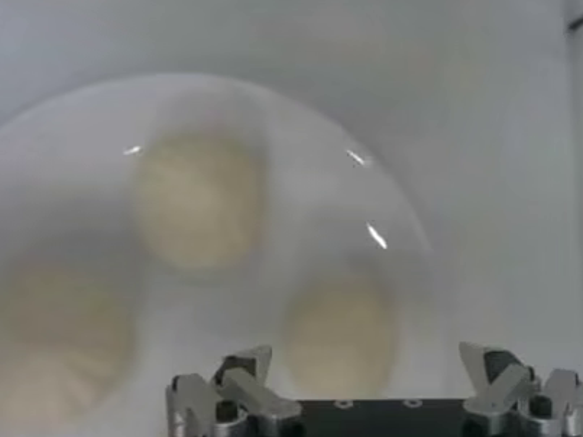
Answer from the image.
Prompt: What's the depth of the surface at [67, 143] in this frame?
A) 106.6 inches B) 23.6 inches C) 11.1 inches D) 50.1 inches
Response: C)

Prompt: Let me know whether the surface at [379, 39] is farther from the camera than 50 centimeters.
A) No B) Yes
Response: A)

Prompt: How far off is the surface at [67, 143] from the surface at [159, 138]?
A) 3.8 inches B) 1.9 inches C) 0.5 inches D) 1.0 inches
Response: B)

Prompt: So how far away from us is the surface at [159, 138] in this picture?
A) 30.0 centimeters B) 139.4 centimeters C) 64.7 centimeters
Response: A)

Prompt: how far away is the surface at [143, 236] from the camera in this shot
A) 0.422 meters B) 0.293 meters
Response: B)

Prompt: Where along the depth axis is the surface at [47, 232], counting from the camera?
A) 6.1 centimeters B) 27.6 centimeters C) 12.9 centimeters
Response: B)

